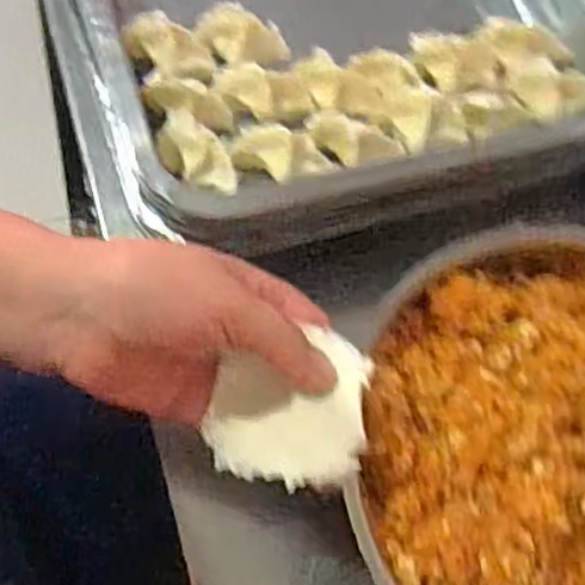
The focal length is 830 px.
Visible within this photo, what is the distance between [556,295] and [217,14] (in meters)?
0.230

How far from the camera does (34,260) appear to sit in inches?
13.34

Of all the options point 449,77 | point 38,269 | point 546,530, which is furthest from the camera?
point 449,77

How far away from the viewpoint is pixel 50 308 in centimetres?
33.4

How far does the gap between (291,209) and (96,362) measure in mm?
120

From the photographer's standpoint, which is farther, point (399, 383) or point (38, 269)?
point (399, 383)

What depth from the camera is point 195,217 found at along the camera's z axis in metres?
0.390

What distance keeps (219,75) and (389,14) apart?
0.291 meters

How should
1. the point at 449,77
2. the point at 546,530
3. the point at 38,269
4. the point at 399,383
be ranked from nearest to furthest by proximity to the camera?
the point at 38,269, the point at 546,530, the point at 399,383, the point at 449,77

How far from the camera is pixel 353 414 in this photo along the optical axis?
1.224 feet

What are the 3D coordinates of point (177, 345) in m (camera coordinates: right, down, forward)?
(-0.048, 0.022, 0.343)

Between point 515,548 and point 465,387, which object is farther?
point 465,387

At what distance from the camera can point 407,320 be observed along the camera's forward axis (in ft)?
1.446

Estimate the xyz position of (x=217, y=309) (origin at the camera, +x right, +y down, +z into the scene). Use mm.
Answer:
(-31, 7, 341)

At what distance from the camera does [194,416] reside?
1.244ft

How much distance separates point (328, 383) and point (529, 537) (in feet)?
0.333

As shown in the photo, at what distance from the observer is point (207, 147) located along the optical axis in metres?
0.407

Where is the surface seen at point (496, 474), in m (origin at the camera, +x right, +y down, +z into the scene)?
(0.087, 0.079, 0.386)

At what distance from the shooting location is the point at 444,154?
1.395 feet

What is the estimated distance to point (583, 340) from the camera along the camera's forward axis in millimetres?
433

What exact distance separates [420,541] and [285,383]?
0.289 ft
